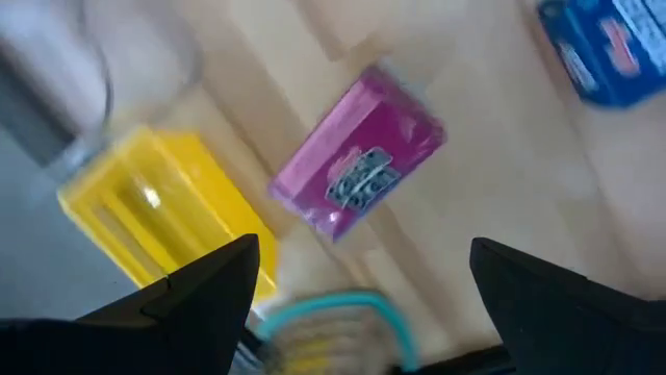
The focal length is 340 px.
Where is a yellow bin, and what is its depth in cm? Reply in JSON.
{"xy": [153, 201], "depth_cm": 30.8}
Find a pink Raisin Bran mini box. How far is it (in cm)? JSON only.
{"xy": [378, 134], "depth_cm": 12.9}
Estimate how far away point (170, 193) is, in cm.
30.3
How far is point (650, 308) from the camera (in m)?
0.062
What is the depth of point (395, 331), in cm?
33.1
